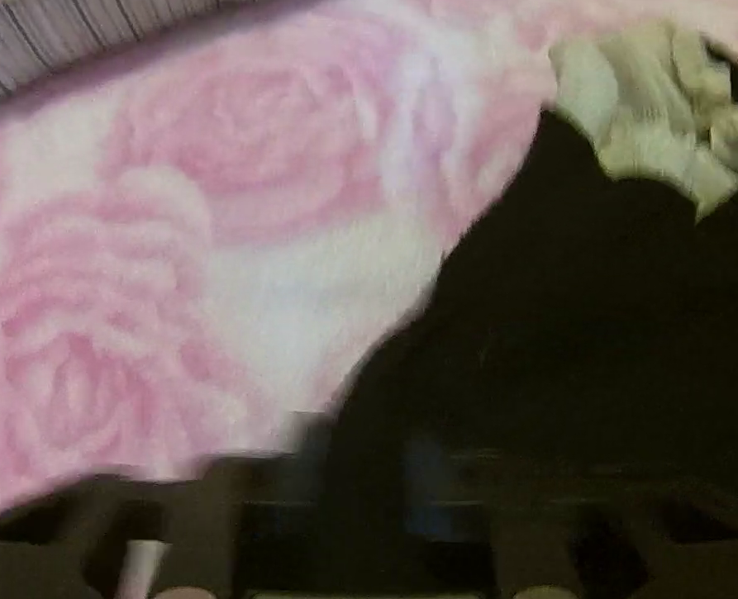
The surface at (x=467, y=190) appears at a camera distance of 22.7 centimetres.
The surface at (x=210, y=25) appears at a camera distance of 26.6 centimetres.
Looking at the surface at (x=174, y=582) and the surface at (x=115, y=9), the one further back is the surface at (x=115, y=9).
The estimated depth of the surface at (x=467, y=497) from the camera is 9.1 centimetres.
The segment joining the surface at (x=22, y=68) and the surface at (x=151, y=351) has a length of 14.1 centimetres.
